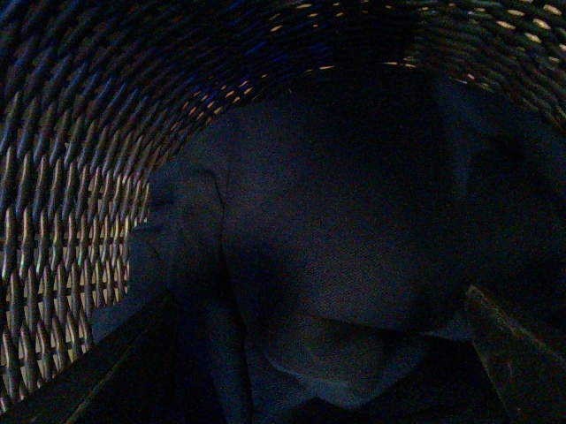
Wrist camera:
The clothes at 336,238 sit 3.4cm from the gripper's fingertips.
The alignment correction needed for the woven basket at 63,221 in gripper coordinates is 13.5cm left and 3.3cm down.
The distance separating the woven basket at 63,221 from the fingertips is 16.8cm.
